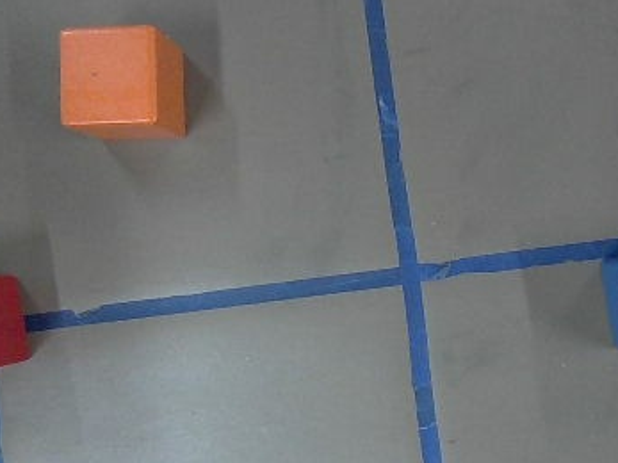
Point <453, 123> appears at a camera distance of 45 centimeters.
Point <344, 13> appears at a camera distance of 46 centimeters.
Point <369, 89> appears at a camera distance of 46 centimeters.
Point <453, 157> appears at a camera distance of 45 centimeters.
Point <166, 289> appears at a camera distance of 47 centimeters.
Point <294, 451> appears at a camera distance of 45 centimeters.
